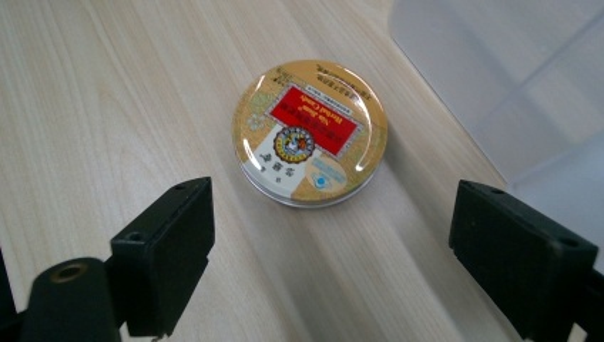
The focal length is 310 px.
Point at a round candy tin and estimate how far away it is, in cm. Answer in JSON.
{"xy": [311, 123], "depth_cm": 14.1}
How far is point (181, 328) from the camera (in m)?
0.135
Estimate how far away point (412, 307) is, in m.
0.137
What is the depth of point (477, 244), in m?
0.083
